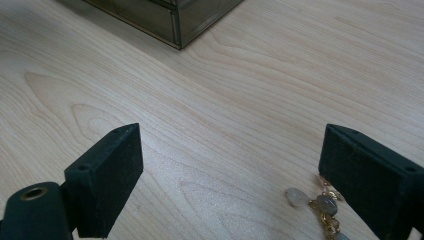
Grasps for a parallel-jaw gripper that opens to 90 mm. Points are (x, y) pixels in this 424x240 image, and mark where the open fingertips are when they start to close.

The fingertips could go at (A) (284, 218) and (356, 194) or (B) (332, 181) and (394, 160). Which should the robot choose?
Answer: A

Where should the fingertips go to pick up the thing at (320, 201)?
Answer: [[300, 219], [347, 202]]

